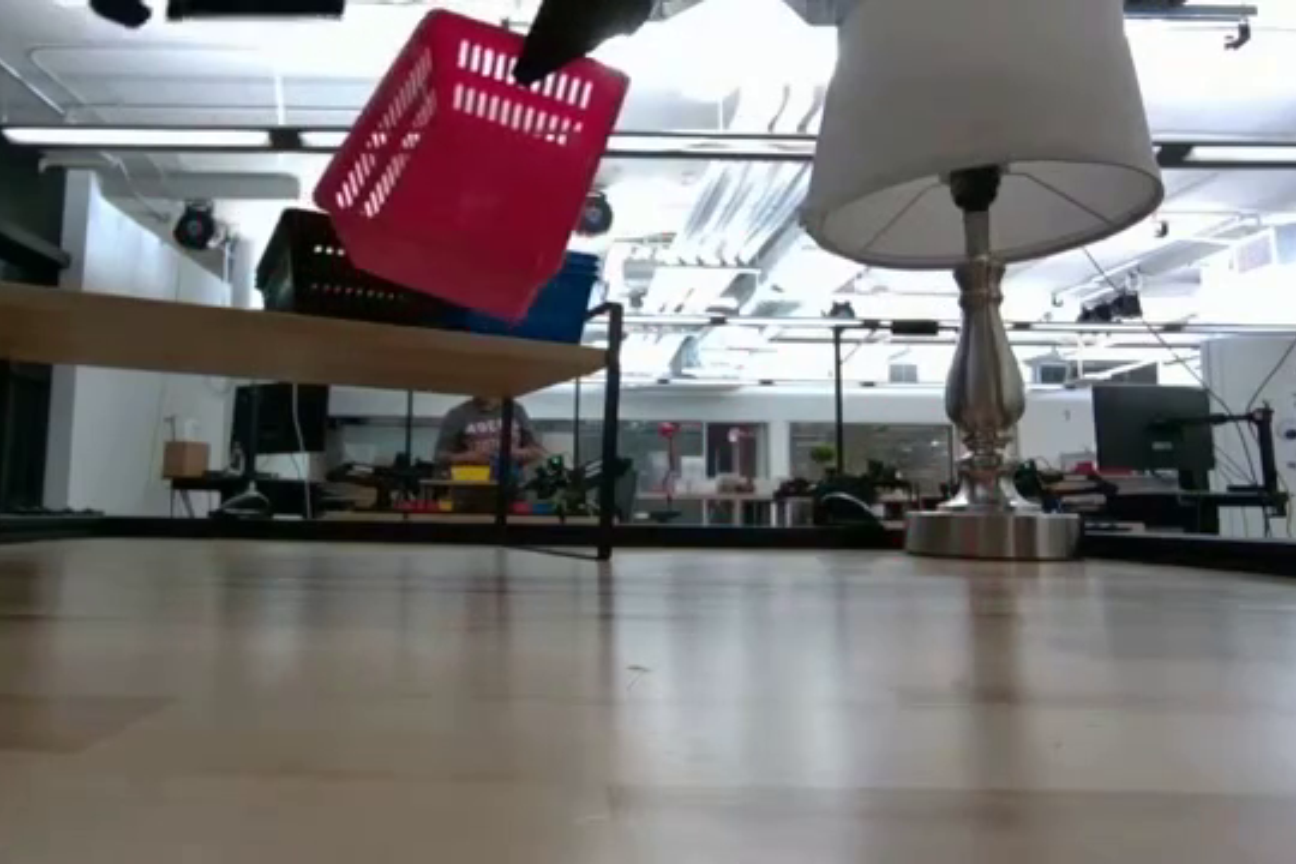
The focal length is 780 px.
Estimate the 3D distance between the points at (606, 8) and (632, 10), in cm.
1.1
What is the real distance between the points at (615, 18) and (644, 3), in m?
0.012
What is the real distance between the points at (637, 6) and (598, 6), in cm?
1.5
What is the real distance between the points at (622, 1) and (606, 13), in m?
0.008
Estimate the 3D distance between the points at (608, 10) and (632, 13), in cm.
1.0
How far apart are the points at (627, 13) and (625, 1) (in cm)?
0.4
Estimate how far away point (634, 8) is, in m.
0.309
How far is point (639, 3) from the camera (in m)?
0.307
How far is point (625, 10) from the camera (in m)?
0.310
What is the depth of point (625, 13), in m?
0.311
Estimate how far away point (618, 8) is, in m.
0.310
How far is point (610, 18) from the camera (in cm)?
31.3
